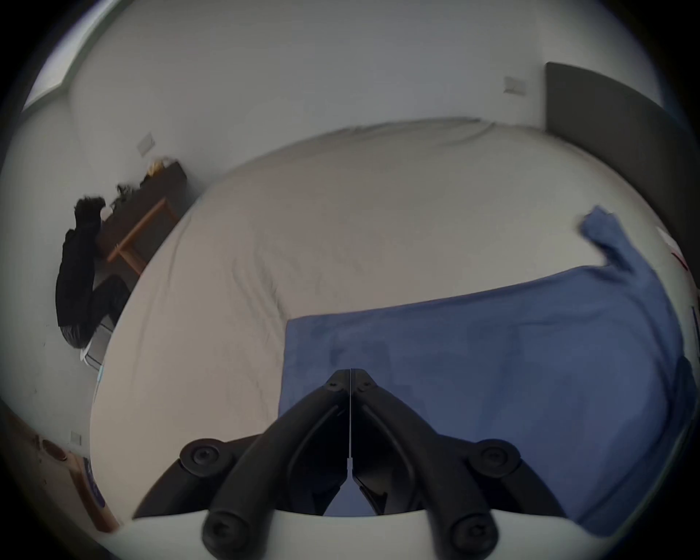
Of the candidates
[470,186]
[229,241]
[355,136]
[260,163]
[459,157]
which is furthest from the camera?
[260,163]

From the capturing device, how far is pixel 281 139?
34.51 inches

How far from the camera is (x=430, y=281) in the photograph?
0.22 m

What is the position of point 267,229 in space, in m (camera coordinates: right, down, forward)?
(-0.157, -0.097, 0.367)

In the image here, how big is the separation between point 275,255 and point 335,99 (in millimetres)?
930

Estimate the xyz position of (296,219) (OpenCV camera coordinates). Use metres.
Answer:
(-0.097, -0.112, 0.361)

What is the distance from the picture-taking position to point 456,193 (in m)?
0.31

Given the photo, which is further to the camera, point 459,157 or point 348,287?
point 459,157

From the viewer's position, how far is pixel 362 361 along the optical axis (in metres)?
0.18

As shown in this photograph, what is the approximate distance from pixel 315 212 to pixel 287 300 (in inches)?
7.54

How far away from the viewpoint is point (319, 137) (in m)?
0.84

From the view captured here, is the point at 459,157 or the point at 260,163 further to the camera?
the point at 260,163

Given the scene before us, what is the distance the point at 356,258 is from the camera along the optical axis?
0.865 ft

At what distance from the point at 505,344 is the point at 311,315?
20.0 centimetres

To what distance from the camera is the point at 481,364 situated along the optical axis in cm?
14.7

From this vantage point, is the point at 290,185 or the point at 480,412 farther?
the point at 290,185

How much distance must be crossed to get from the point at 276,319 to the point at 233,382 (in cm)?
9.0

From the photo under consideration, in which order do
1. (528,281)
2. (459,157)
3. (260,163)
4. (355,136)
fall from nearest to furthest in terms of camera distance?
(528,281), (459,157), (355,136), (260,163)

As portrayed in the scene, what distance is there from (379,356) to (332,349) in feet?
0.15

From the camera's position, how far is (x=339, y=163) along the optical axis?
20.21 inches

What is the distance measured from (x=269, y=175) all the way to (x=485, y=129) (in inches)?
35.40

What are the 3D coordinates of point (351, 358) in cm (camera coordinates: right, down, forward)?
(0.1, 7.1, 18.2)

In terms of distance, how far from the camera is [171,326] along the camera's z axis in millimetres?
267
